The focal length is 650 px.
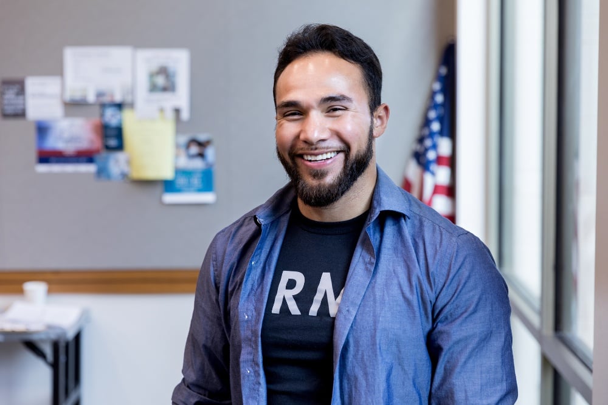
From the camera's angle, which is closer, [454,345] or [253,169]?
[454,345]

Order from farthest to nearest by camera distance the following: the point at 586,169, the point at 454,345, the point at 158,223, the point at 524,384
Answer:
the point at 158,223 > the point at 524,384 > the point at 586,169 > the point at 454,345

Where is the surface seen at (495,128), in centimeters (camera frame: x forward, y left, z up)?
(259, -76, 30)

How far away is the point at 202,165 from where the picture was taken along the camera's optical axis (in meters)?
2.72

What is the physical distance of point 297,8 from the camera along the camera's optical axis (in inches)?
105

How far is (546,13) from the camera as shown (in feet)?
6.20

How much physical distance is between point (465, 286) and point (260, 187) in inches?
63.6

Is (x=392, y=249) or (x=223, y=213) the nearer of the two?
(x=392, y=249)

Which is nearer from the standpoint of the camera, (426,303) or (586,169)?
(426,303)

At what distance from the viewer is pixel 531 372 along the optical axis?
226 centimetres

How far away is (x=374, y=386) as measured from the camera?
1.19 m

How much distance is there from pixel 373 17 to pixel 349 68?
1.46m

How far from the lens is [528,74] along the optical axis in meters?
2.31

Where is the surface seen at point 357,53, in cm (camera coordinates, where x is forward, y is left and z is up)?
(134, -11, 31)

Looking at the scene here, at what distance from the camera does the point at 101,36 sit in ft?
8.77

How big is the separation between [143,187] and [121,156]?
0.15m

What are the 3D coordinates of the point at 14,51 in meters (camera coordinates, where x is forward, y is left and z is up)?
(2.67, 1.19, 0.62)

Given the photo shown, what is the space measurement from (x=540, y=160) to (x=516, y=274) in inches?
23.2

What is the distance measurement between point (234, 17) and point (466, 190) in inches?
46.7

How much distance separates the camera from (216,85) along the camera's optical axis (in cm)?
271

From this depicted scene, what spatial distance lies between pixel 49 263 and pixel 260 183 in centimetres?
95

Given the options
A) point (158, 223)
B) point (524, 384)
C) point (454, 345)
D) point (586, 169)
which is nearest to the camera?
point (454, 345)

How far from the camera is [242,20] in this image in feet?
8.80
